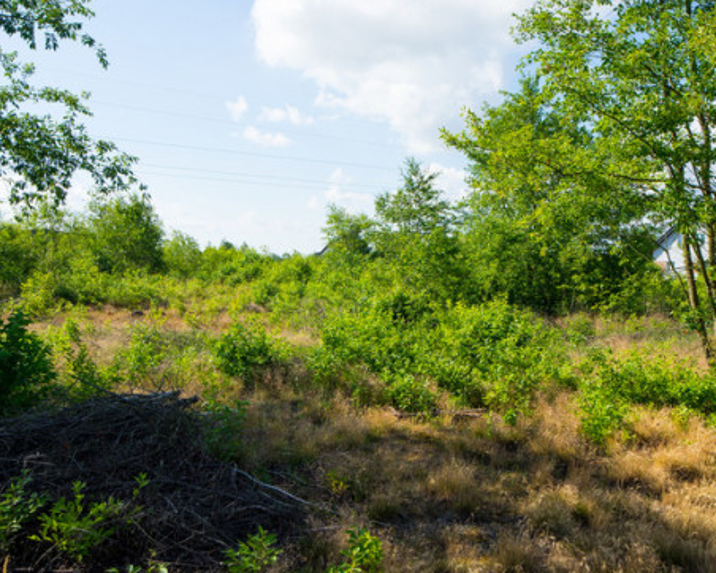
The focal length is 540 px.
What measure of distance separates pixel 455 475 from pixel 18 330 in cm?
499

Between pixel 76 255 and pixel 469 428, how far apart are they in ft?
98.9

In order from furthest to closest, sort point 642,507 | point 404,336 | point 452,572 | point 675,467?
point 404,336 → point 675,467 → point 642,507 → point 452,572

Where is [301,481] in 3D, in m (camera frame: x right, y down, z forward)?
(-0.50, 1.88, 5.35)

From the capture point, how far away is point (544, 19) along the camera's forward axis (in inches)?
305

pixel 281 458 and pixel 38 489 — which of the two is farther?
pixel 281 458

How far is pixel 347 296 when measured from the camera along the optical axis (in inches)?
694

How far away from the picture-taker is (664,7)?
7.49 metres

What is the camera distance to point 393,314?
13844 millimetres

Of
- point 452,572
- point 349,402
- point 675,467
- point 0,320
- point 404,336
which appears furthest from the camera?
point 404,336

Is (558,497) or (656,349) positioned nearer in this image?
(558,497)

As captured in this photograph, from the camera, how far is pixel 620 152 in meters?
7.14

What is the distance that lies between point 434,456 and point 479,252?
13157 millimetres

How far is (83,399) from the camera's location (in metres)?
6.11

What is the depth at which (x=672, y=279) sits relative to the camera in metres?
8.60

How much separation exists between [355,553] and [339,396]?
4524mm

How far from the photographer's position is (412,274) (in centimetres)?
1783

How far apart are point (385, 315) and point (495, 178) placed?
14.0 feet

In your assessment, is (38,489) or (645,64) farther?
(645,64)

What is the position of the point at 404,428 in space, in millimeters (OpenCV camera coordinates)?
(656, 1858, 7061)

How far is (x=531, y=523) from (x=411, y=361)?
180 inches

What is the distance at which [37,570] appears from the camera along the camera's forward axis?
3.82m

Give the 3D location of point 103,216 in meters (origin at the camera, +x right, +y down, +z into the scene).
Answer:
(-14.65, -4.18, 34.50)
